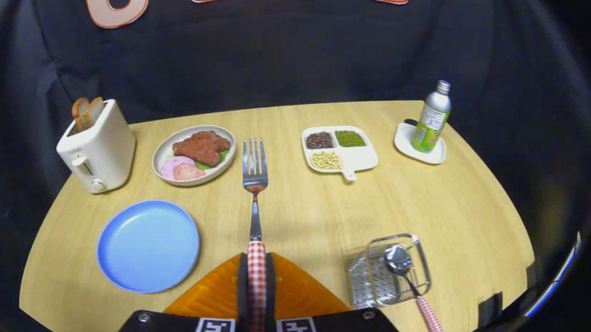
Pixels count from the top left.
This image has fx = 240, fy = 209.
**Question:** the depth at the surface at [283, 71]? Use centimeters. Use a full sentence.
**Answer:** From where the picture was taken, the surface at [283, 71] is about 64.7 cm away.

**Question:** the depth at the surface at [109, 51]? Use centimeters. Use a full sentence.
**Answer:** From where the picture was taken, the surface at [109, 51] is about 51.9 cm away.

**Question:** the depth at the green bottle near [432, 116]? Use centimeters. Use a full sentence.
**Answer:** From where the picture was taken, the green bottle near [432, 116] is about 42.2 cm away.

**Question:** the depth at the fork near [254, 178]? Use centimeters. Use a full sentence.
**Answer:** From where the picture was taken, the fork near [254, 178] is about 19.7 cm away.

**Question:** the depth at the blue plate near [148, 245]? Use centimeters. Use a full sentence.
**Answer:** From where the picture was taken, the blue plate near [148, 245] is about 32.7 cm away.

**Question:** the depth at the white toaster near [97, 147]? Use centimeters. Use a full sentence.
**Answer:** From where the picture was taken, the white toaster near [97, 147] is about 35.0 cm away.

